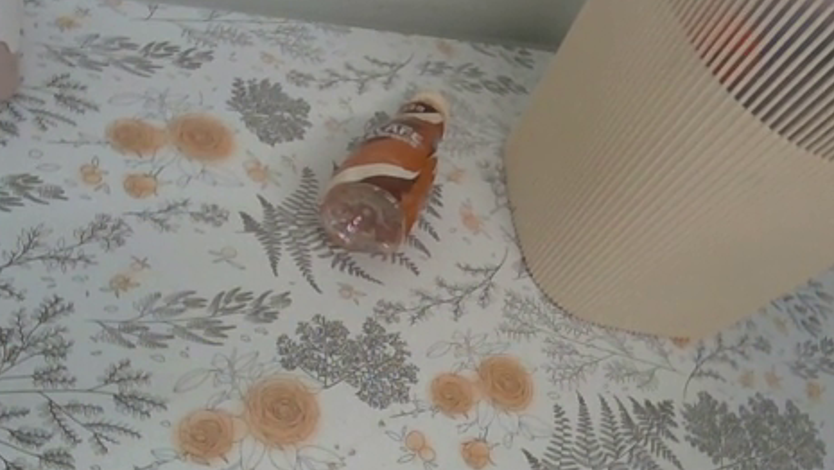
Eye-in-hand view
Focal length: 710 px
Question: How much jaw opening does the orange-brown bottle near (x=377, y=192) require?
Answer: Around 5.0 cm.

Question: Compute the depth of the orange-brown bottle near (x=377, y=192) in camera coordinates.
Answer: Around 41.2 cm.

